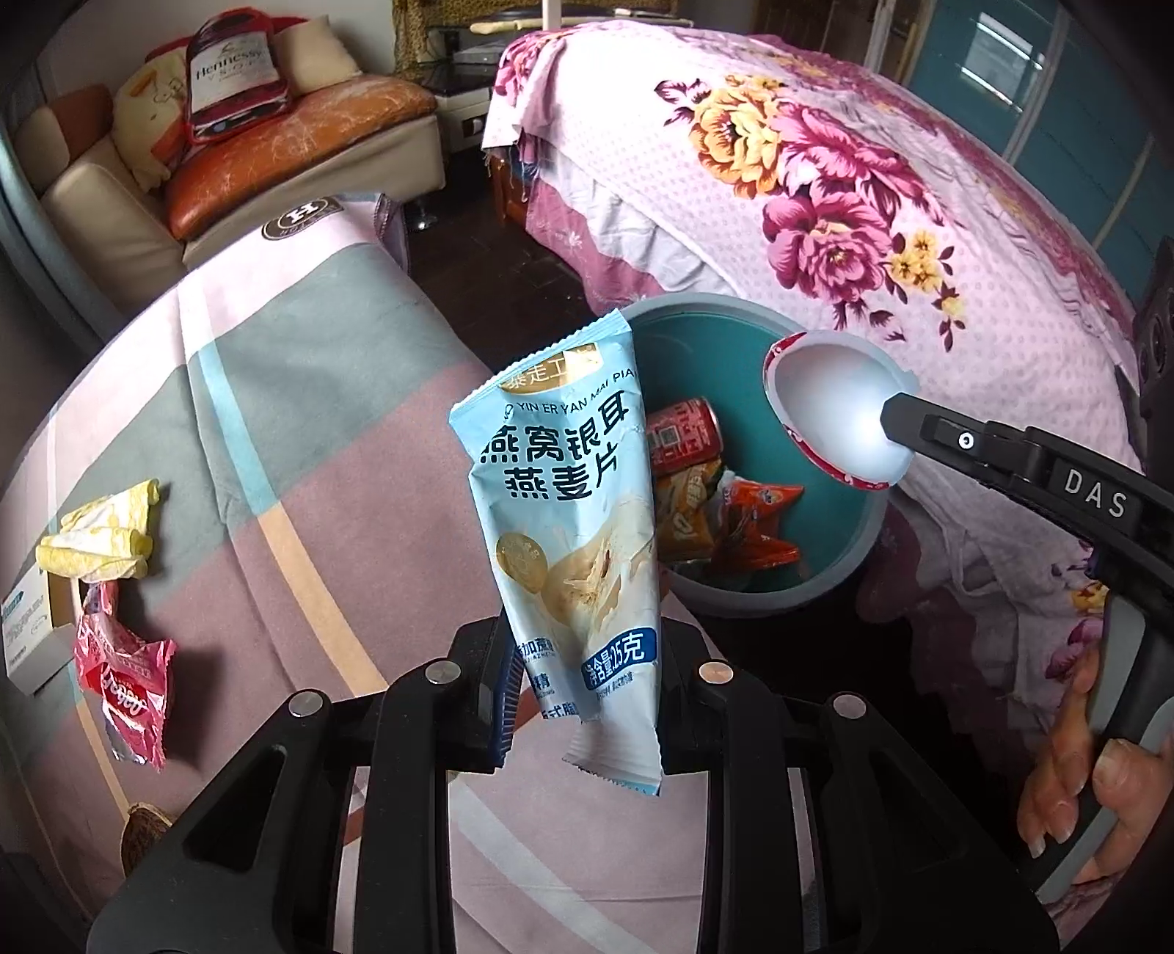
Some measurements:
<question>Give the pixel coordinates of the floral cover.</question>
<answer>(x=843, y=183)</answer>
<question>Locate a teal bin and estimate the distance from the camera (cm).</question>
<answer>(x=822, y=520), 33 centimeters</answer>
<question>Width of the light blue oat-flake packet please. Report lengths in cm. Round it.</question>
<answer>about 3 centimeters</answer>
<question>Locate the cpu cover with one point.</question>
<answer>not in view</answer>
